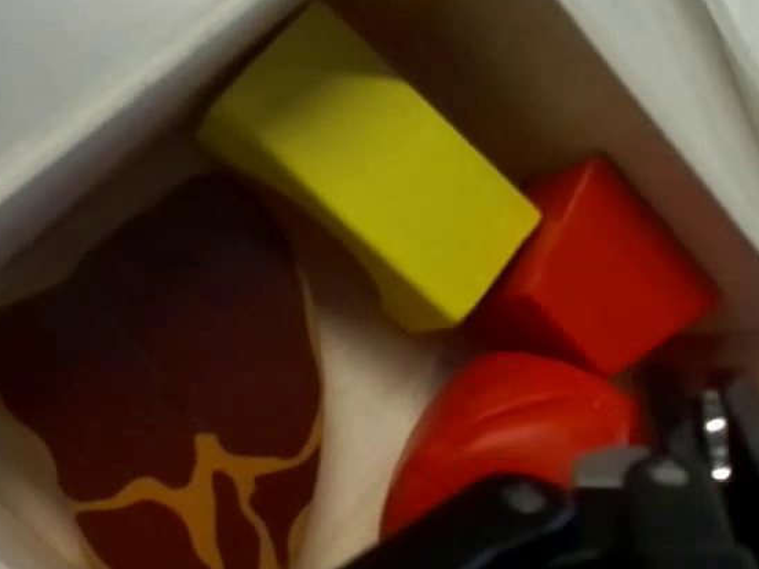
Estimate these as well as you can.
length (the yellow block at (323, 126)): 60 mm
